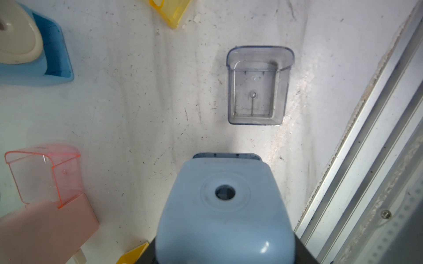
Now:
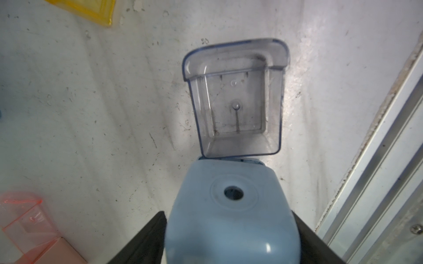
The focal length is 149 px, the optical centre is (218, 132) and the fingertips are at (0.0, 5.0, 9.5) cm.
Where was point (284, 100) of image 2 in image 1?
[287, 95]
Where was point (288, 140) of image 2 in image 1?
[288, 126]
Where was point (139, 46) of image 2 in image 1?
[192, 44]
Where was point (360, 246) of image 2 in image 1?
[342, 231]
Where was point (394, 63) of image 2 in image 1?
[363, 80]
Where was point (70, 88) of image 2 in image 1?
[133, 66]
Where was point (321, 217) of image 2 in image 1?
[310, 197]
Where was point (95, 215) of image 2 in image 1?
[120, 174]
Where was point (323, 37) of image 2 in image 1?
[316, 56]
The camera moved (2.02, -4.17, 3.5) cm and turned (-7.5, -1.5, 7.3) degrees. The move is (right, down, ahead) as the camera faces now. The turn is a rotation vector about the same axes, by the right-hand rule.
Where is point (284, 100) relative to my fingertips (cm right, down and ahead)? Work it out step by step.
Same point in image 1: (287, 95)
Lens distortion: small
Without the rotation = (287, 95) rotated by (7.5, 1.5, -7.3) degrees = (288, 63)
Parallax in y = 63 - 100 = -37 px
Pixels from centre = 63 - 132 = -69 px
Depth = (focal length · move down - pixels from centre · move ahead) / parallax = (149 · (-4.17) - (-69) · 3.5) / (-37) = (-621.33 - (-241.5)) / (-37) = -379.83 / (-37) = 10.3 cm
Right of the camera = (x - centre x) · depth / focal length = (284 - 218) · 10.3 / 149 = 4.6 cm
Down from the camera = (y - centre y) · depth / focal length = (100 - 132) · 10.3 / 149 = -2.2 cm
From the fingertips = (right, down, depth) - fingertips = (4.6, -2.2, 10.3) - (0.0, 5.0, 9.5) = (4.6, -7.2, 0.8) cm
Would the fingertips close on that exact spot? no
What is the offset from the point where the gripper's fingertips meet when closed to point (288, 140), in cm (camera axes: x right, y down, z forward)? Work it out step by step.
Same point in image 1: (288, 126)
Lens distortion: small
Without the rotation = (288, 126) rotated by (7.5, 1.5, -7.3) degrees = (291, 97)
Parallax in y = 97 - 140 = -43 px
Pixels from centre = 97 - 132 = -35 px
Depth = (focal length · move down - pixels from centre · move ahead) / parallax = (149 · (-4.17) - (-35) · 3.5) / (-43) = (-621.33 - (-122.5)) / (-43) = -498.83 / (-43) = 11.6 cm
Right of the camera = (x - centre x) · depth / focal length = (288 - 218) · 11.6 / 149 = 5.4 cm
Down from the camera = (y - centre y) · depth / focal length = (140 - 132) · 11.6 / 149 = 0.6 cm
From the fingertips = (right, down, depth) - fingertips = (5.4, 0.6, 11.6) - (0.0, 5.0, 9.5) = (5.4, -4.4, 2.1) cm
Would the fingertips close on that exact spot? no
